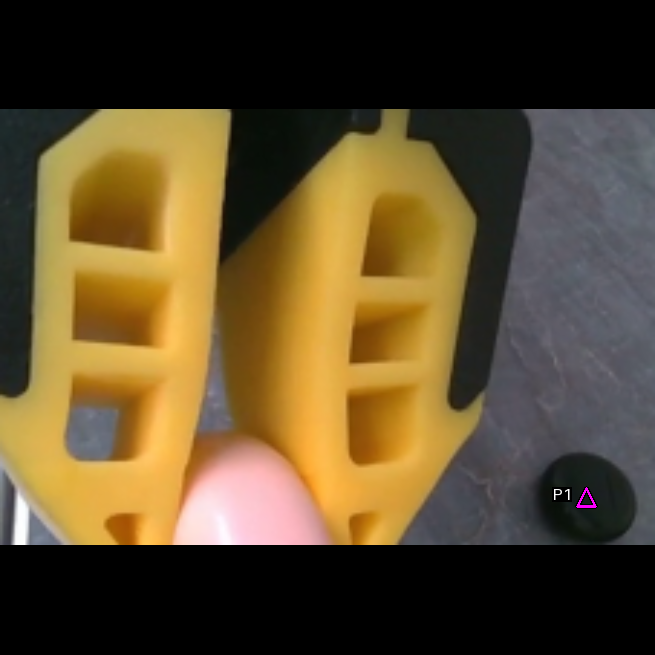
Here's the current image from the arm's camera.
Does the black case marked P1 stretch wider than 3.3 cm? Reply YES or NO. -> YES
